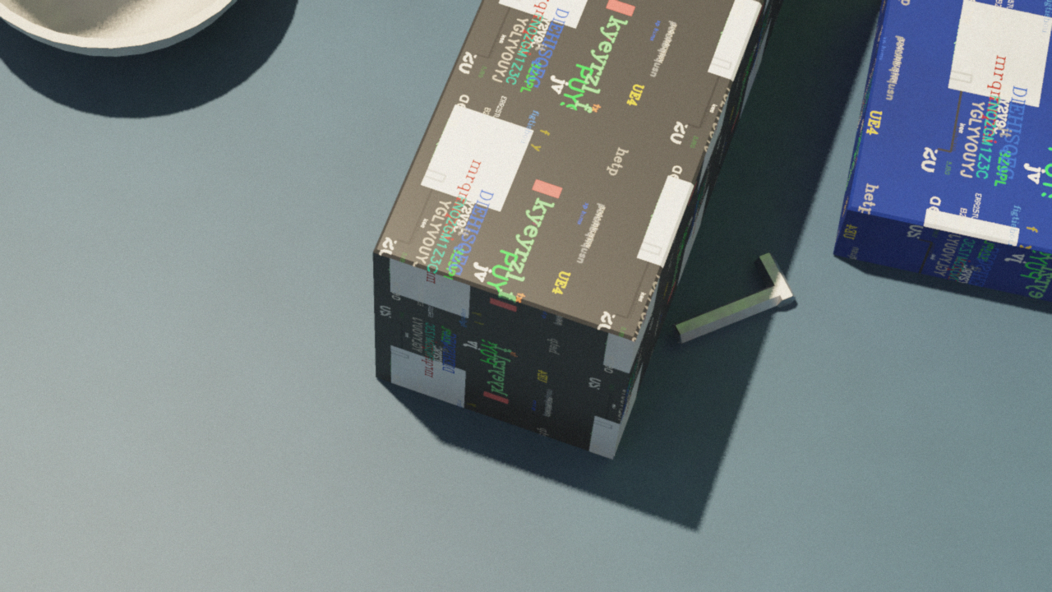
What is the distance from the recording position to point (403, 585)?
69.9 cm

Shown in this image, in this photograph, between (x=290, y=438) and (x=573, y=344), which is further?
(x=290, y=438)

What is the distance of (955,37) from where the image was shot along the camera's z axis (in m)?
0.747

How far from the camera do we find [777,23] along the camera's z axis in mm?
780

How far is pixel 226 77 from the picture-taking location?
764 millimetres

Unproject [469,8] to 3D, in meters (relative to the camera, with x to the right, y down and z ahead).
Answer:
(-0.017, -0.085, 0.778)

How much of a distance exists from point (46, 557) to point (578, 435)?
0.145m

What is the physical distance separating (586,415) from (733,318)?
6.1cm

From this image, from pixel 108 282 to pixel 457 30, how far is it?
5.04 inches

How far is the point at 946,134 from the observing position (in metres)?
0.733

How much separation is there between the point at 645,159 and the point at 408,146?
0.358 feet

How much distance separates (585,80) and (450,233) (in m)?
0.056

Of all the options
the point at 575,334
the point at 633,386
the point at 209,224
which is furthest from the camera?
the point at 209,224

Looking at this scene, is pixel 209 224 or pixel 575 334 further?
pixel 209 224

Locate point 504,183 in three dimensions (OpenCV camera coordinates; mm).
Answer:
(-5, -28, 665)

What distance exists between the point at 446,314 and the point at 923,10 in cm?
17.7

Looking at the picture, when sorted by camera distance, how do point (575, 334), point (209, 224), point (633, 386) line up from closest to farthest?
point (575, 334) < point (633, 386) < point (209, 224)

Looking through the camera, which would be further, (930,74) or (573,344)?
(930,74)

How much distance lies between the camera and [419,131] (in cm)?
75.9

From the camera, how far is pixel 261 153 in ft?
2.474

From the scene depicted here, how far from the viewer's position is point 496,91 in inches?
26.62

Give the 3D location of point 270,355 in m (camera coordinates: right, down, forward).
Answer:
(-0.070, 0.016, 0.727)

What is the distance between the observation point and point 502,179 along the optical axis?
665 mm
